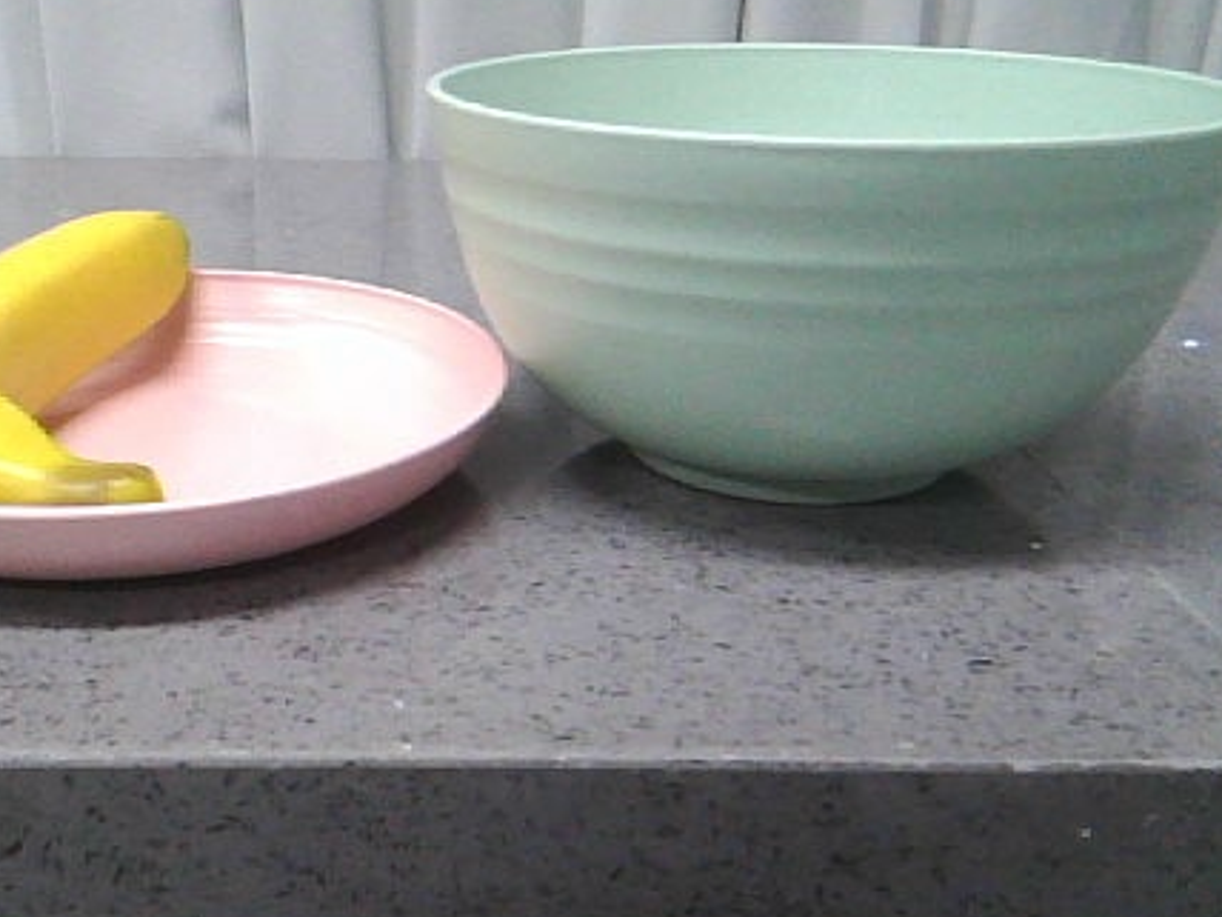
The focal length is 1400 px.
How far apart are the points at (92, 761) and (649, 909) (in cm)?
10.6
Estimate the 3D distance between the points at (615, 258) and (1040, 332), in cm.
8.9
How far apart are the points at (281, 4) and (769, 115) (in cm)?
43.4
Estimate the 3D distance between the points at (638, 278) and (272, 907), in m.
0.148
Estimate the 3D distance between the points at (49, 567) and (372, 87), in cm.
60.7
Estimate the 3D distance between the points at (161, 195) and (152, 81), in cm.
6.5
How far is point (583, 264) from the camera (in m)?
0.304
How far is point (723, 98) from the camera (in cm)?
44.6
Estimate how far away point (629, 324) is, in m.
0.304
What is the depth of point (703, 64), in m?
0.443
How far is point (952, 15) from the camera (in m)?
0.836
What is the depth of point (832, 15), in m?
0.812
